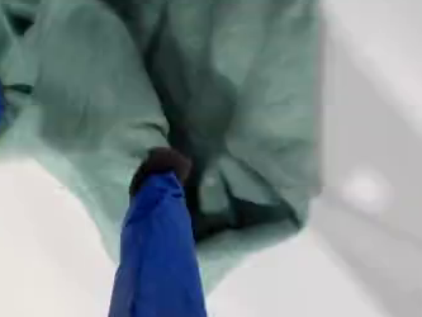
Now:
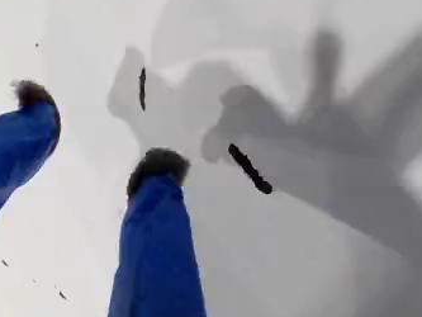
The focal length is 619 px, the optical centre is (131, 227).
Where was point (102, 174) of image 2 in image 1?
out of view
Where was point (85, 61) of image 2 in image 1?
out of view
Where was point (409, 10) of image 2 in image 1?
out of view
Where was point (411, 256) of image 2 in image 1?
out of view
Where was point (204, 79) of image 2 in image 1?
out of view
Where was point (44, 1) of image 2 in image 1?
out of view
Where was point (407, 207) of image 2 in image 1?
out of view
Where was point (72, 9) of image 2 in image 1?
out of view
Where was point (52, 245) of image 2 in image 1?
out of view
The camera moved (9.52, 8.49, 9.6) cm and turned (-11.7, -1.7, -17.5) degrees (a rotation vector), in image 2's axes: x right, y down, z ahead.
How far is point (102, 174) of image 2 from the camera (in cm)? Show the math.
Match in image 1: out of view, so can't triangulate
Estimated depth ≈ 18.9 cm
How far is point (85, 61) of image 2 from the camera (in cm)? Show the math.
Match in image 1: out of view, so can't triangulate
Estimated depth ≈ 18.2 cm
